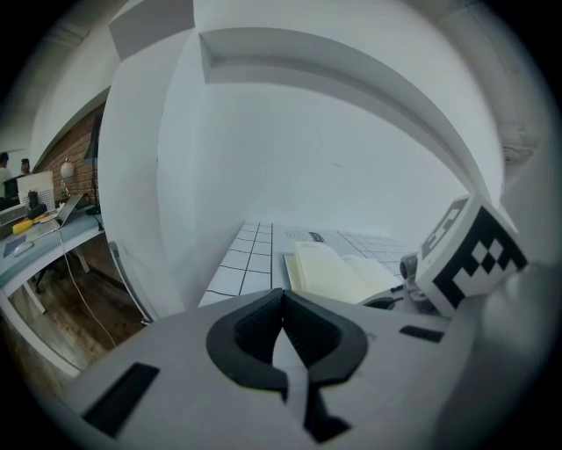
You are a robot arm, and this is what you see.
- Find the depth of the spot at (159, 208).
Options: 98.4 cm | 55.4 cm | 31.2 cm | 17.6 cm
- 31.2 cm
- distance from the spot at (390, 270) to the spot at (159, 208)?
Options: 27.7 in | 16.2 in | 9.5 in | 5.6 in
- 27.7 in
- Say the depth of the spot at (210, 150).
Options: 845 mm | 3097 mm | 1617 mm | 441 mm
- 441 mm
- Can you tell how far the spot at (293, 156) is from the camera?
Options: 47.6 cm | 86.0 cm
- 47.6 cm
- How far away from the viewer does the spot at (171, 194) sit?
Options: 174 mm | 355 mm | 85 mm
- 355 mm
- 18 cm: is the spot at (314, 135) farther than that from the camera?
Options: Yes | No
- Yes
